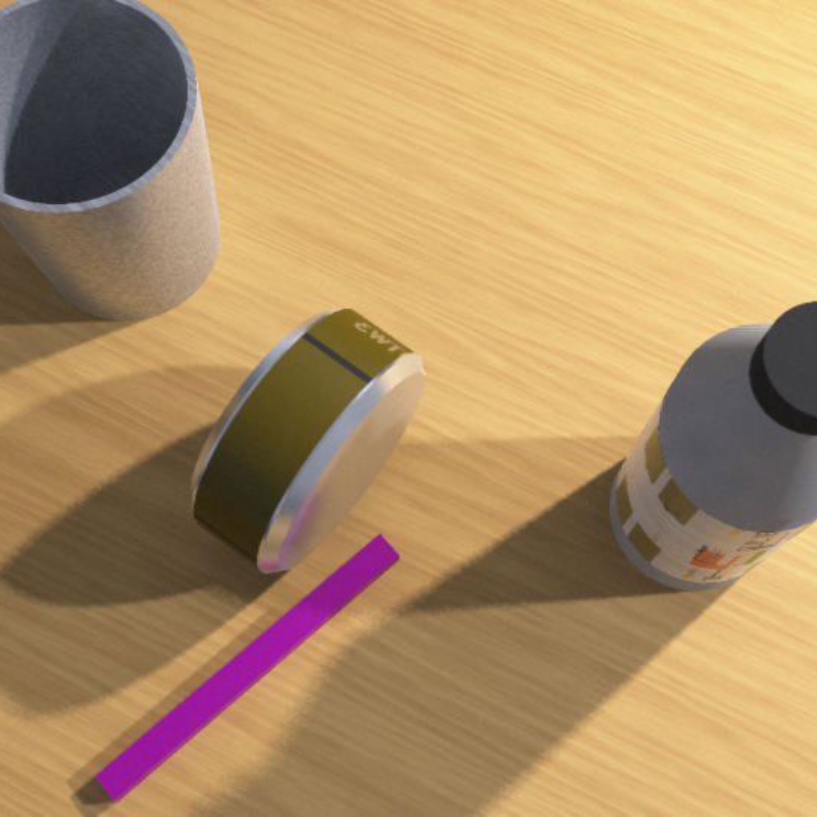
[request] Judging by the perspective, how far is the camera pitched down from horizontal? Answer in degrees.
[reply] 71 degrees
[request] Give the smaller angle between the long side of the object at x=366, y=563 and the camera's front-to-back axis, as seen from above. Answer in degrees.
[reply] 48 degrees
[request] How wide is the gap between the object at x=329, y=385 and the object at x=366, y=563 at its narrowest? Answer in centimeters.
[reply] 1.0cm
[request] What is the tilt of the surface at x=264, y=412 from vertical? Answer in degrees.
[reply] 77 degrees
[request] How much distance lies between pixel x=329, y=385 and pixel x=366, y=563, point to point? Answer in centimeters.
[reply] 8.5cm
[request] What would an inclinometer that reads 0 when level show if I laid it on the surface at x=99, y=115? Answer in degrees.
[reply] 86 degrees
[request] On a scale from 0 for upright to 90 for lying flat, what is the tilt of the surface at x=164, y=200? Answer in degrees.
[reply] 3 degrees
